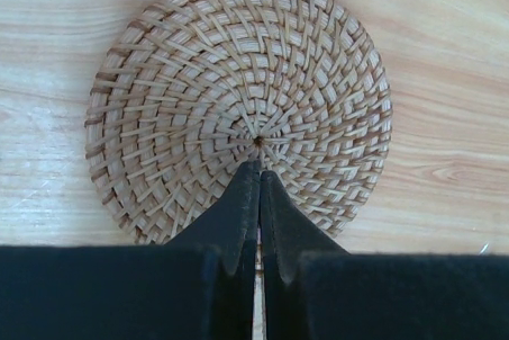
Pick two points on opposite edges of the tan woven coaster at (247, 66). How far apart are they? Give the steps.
True size ≈ 10.3 cm
Edges: (87, 113), (389, 99)
Apparent size = sqrt((389 - 87)^2 + (113 - 99)^2) = 302 px
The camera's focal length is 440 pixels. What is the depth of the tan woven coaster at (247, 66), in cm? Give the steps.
Depth = focal length * true size / apparent size = 440 * 10.3 / 302 = 15.0 cm
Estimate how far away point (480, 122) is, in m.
0.18
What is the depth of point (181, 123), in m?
0.14
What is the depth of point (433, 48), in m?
0.17
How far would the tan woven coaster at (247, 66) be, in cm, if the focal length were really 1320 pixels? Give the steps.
Depth = focal length * true size / apparent size = 1320 * 10.3 / 302 = 45.0 cm
